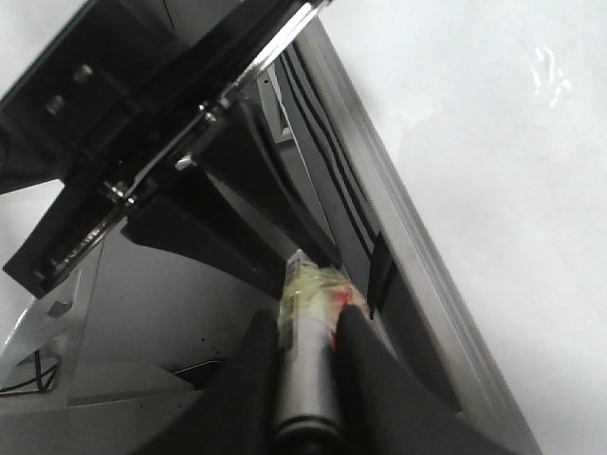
What's the spatial distance between the surface at (114, 143) and the surface at (45, 380)?
(A) 67.4 cm (B) 12.1 cm (C) 38.0 cm (D) 21.5 cm
Answer:
C
How far away from the viewer does the surface at (574, 209) sit?
(A) 16.5 cm (B) 29.2 cm
Answer:
A
depth of the surface at (468, 407)
(A) 8.9 cm (B) 36.3 cm (C) 4.4 cm (D) 18.0 cm
Answer:
D
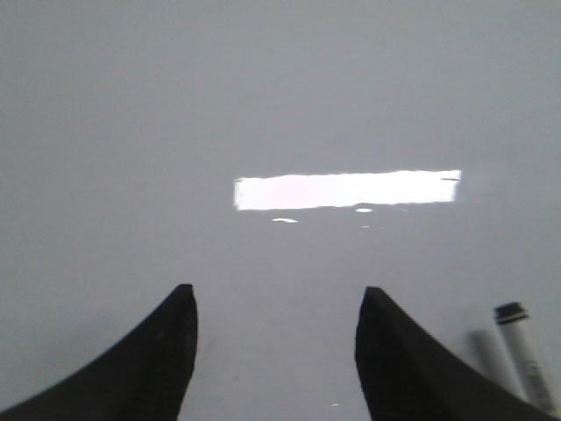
What's the spatial distance between the surface at (45, 189) and the surface at (389, 283)?
(A) 5.4 cm (B) 20.0 cm (C) 10.3 cm
Answer:
B
How far away from the viewer does the surface at (223, 388) sit?
(A) 21.5 cm (B) 35.6 cm
Answer:
A
depth of the surface at (45, 189)
(A) 23.9 cm (B) 11.8 cm
Answer:
A
